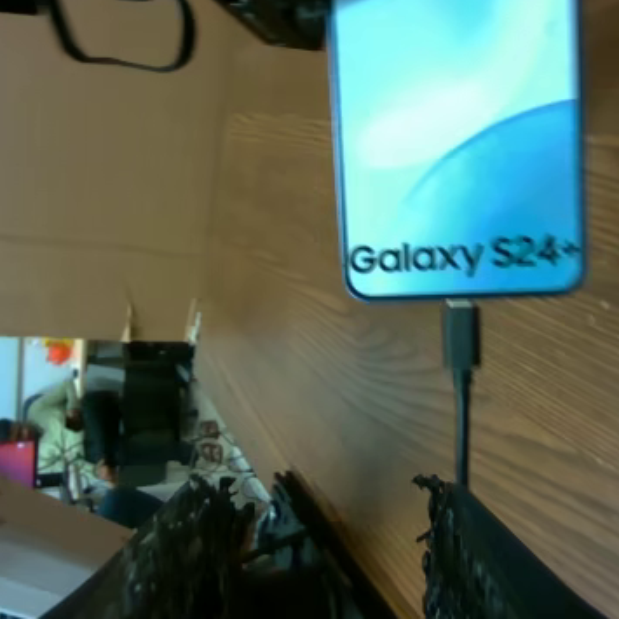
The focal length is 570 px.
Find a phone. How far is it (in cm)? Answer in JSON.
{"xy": [455, 61], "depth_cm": 16.8}
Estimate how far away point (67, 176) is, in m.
0.780
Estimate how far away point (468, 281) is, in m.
0.174
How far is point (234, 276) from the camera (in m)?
0.780
